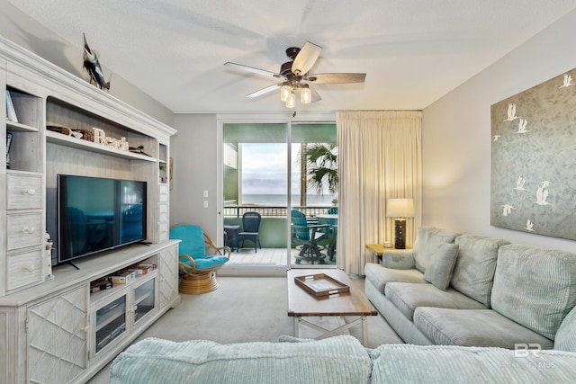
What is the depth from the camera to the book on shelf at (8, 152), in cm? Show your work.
Edge pixels: (9, 132), (9, 168)
Physical span across the view ≈ 21.7 cm
Apparent span = 168 − 132 = 36 px
Focal length ≈ 260 px
Distance = focal length × physical span ÷ apparent span = 260 × 21.7 ÷ 36 = 156.7 cm
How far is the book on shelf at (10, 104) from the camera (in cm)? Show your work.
Edge pixels: (6, 90), (16, 122)
Physical span across the view ≈ 19.7 cm
Apparent span = √((16 − 6)² + (122 − 90)²) = 34 px
Distance = focal length × physical span ÷ apparent span = 260 × 19.7 ÷ 34 = 150.6 cm
